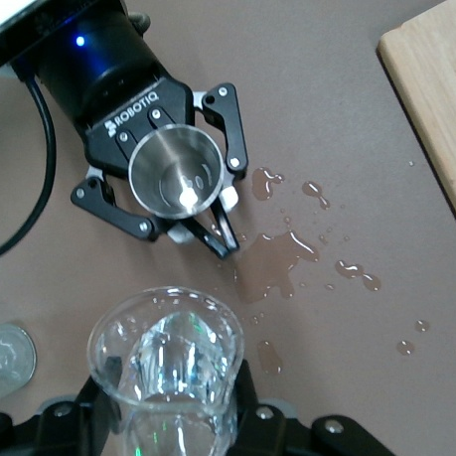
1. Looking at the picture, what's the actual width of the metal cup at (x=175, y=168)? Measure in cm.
approximately 4.6 centimetres
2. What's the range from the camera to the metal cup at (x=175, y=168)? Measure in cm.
approximately 20.2 centimetres
